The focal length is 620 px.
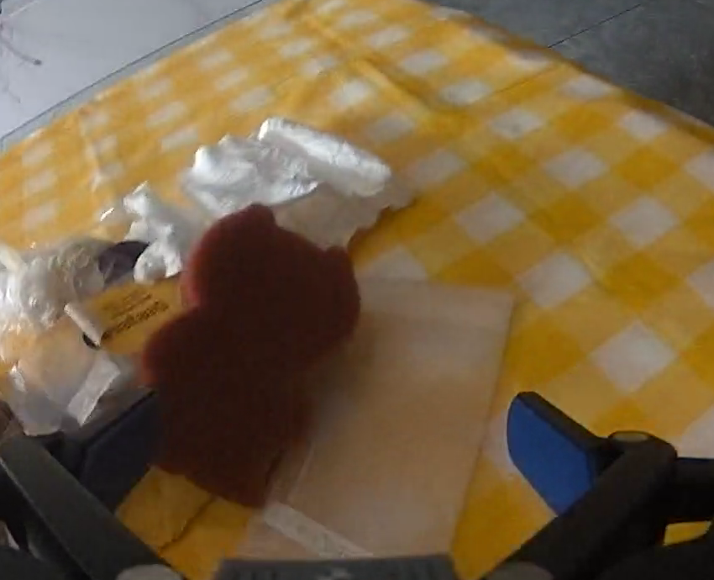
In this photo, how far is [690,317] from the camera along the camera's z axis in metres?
0.26

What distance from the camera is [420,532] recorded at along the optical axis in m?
0.23

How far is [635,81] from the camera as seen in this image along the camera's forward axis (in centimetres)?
102.2

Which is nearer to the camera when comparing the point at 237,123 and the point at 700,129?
the point at 700,129

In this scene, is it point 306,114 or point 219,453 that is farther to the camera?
point 306,114

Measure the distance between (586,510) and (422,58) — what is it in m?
0.42

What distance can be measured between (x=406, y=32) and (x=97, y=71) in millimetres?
1344

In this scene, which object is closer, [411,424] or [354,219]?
[411,424]

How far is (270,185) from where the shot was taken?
0.34 m

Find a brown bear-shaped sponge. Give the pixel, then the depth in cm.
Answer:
(254, 340), 24.2 cm

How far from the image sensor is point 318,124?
41.6cm

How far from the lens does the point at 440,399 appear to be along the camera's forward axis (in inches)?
10.33

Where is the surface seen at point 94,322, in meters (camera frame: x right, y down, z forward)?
(-0.113, 0.015, 0.256)

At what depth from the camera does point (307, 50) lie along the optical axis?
1.616 feet

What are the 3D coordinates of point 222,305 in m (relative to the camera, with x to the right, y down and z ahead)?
(-0.052, 0.006, 0.240)

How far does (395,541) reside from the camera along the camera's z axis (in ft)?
0.74

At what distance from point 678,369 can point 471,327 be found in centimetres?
9.5

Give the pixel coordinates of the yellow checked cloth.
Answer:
(641, 222)

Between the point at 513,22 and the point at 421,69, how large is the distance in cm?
95.6
